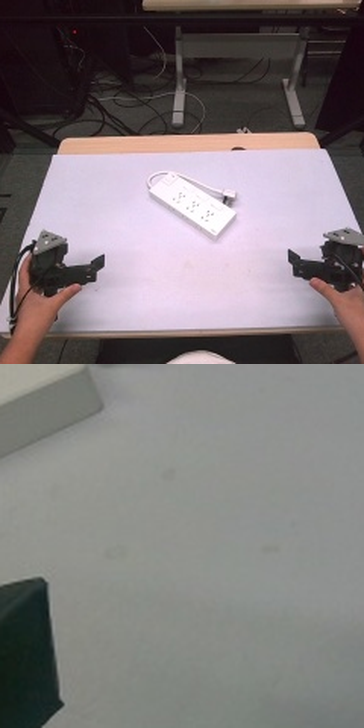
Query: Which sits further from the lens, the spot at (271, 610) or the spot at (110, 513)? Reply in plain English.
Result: The spot at (110, 513) is the more distant one.
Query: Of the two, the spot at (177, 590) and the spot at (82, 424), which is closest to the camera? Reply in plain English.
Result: The spot at (177, 590), by the look of it.
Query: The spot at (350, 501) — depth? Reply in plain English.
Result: About 8.0in from the camera.
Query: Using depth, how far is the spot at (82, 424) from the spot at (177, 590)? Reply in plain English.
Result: Roughly 4.1in in a straight line.
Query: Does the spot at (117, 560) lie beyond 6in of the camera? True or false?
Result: true
